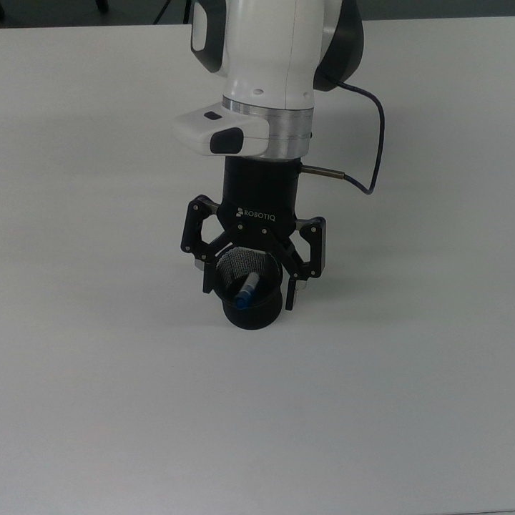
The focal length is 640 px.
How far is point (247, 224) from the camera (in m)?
0.652
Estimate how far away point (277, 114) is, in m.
0.579
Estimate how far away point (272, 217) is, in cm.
64.6
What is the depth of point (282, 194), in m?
0.622
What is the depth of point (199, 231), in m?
0.672
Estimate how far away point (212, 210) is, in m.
0.661
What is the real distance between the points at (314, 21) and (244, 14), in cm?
6.1
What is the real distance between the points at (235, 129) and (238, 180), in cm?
6.0
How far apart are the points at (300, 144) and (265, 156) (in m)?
0.035
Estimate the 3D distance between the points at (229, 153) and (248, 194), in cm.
4.9
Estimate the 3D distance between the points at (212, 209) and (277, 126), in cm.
12.7
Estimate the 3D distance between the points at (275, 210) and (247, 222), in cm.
4.1
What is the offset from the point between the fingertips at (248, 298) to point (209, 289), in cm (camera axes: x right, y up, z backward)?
-4.2, 1.0, 0.0
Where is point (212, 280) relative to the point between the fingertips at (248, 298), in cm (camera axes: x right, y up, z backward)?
-4.0, 1.9, -0.2
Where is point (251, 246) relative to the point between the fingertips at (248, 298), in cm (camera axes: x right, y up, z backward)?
0.7, 5.6, 3.4
